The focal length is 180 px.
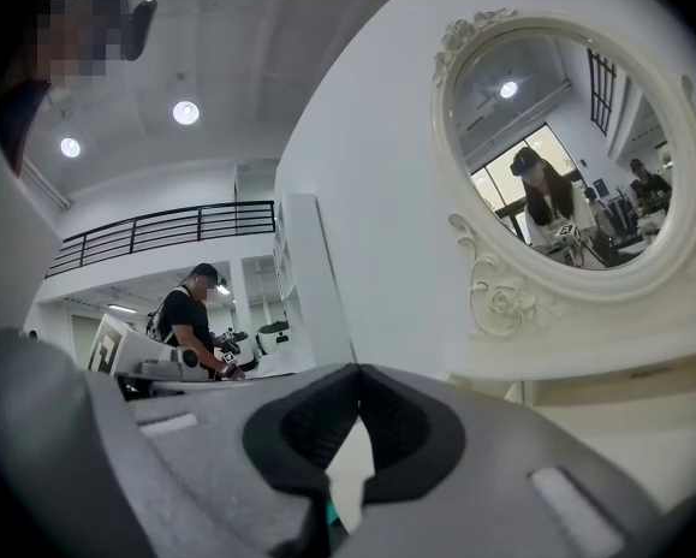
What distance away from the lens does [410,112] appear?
44.4 centimetres

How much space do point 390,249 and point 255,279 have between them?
397.4 centimetres

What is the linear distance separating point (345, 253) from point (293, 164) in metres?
1.492

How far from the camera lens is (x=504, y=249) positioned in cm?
28.5

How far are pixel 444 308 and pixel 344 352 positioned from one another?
0.764 meters

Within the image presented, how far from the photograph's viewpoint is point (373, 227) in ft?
2.452

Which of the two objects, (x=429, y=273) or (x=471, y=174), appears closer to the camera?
(x=471, y=174)

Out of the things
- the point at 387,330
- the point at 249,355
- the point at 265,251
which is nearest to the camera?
the point at 387,330

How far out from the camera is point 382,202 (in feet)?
2.175

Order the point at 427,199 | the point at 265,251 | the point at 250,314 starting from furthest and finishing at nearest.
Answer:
the point at 265,251, the point at 250,314, the point at 427,199

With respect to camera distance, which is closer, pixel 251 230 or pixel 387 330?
pixel 387 330

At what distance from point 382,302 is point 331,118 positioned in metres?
1.157

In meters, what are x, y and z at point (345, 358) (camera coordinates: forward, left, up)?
(1.078, 0.019, -0.499)

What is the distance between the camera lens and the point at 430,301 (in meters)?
0.536

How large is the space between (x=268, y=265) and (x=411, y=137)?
3.768 meters

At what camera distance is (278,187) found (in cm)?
273.4

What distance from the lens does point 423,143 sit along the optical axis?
0.441 meters

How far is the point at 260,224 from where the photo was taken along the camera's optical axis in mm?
3440

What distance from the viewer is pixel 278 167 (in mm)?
2685

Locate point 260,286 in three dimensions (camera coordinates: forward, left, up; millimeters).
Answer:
(3968, 2016, -183)

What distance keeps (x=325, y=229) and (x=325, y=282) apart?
0.366 m

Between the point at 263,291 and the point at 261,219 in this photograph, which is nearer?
the point at 261,219

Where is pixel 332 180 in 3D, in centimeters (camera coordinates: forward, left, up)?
(101.9, 10.1, 59.5)
